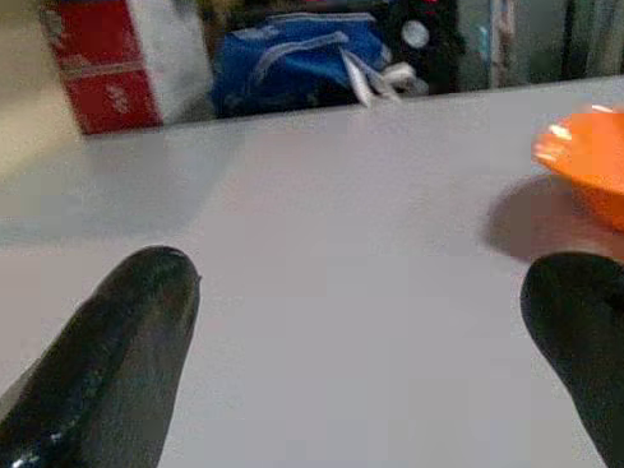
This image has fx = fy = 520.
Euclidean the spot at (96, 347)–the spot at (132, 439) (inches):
0.6
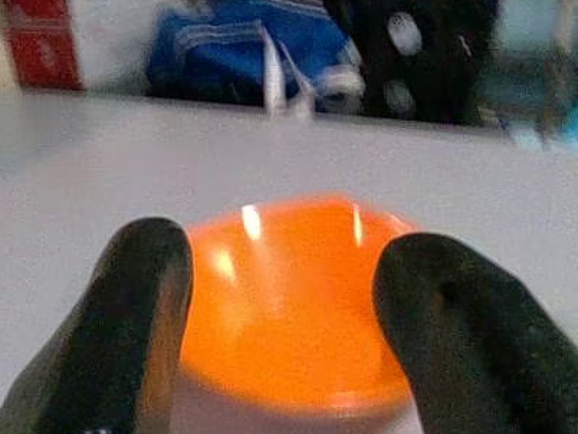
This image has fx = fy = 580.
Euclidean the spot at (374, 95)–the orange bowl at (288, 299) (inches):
27.4
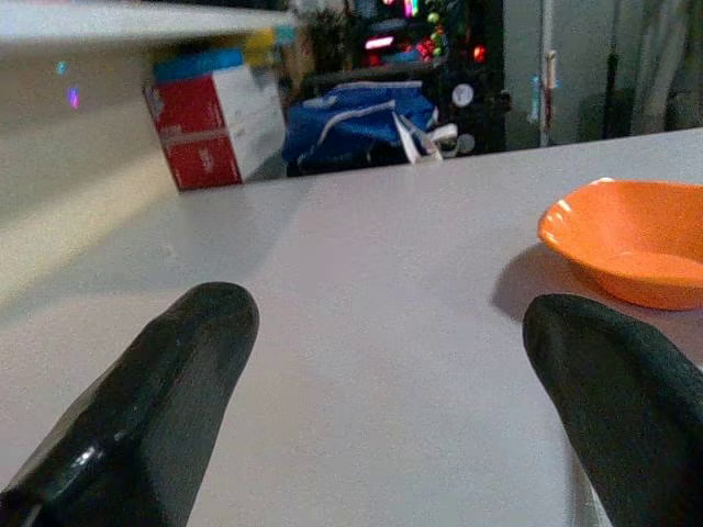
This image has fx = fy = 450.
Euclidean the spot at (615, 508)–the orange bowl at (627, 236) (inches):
15.9
